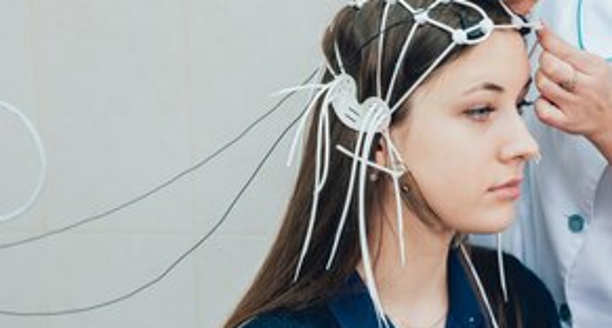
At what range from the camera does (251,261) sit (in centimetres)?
292

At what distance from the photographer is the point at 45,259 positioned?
120 inches

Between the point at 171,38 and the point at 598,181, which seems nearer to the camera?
the point at 598,181

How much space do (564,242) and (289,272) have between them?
11.8 inches

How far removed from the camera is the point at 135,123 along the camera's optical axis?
9.71ft

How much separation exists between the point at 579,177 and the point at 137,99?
1350mm

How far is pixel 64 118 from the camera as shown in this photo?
3.00 m

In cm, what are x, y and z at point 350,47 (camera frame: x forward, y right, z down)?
(169, 5, -12)

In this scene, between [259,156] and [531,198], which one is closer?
[531,198]

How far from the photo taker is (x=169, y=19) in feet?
9.55

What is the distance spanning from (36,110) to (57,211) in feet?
0.61

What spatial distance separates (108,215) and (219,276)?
23cm

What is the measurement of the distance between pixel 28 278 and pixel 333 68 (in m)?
1.49

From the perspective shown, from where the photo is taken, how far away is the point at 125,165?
2.98 meters

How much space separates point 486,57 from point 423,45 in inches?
2.7

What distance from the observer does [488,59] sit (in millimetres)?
1667

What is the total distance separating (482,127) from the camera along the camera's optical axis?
5.48 ft

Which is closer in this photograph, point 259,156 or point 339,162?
point 339,162

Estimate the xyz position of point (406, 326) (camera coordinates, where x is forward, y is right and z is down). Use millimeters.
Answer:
(1733, 106, 172)

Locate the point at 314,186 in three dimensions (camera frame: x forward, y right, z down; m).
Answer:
(1.71, 0.01, 0.02)

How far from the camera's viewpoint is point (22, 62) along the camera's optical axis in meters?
3.01
